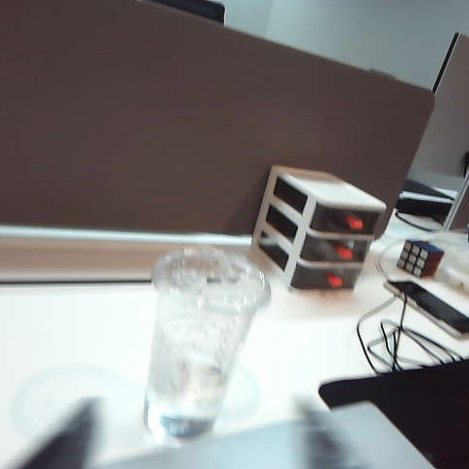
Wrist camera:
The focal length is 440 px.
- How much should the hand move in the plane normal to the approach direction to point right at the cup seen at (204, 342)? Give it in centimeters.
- 2.0 cm to the left, then 15.3 cm down.
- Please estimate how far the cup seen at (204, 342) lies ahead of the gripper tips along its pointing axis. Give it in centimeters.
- About 18.8 cm.
